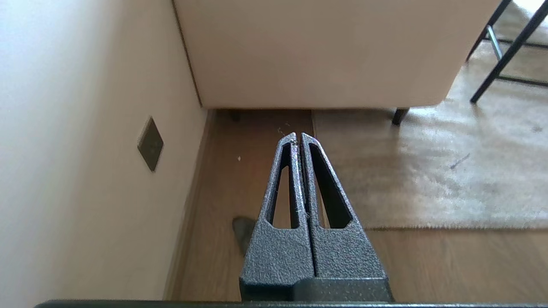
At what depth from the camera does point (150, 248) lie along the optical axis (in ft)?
1.910

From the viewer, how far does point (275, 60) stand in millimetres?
824

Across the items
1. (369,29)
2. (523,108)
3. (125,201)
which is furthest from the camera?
(523,108)

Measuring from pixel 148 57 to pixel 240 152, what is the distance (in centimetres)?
52.0

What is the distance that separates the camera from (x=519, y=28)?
160.8cm

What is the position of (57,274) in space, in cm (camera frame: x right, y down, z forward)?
(-25.6, 13.6, 32.8)

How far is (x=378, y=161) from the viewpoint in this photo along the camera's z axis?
993 mm

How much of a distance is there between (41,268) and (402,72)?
938mm

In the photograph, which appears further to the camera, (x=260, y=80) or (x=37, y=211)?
(x=260, y=80)

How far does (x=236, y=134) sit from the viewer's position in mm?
1084

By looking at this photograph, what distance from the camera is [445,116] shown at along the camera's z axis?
3.747ft

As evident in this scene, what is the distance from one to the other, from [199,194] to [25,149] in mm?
643

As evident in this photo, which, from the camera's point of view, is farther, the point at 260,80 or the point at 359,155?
the point at 359,155

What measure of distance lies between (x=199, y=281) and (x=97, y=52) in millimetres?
593

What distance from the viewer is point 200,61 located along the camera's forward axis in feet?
2.714

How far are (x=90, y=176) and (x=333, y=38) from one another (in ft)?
2.216

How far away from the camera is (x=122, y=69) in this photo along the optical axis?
1.524 ft

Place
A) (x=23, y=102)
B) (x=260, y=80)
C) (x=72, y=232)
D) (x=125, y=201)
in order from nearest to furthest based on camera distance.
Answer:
1. (x=23, y=102)
2. (x=72, y=232)
3. (x=125, y=201)
4. (x=260, y=80)

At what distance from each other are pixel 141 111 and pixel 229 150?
514 mm

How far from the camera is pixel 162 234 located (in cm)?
64.3

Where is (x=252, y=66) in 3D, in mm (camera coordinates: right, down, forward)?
(-65, -282, 839)

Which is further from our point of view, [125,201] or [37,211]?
[125,201]

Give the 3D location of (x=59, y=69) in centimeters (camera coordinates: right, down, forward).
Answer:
(-25.3, -10.7, 32.6)
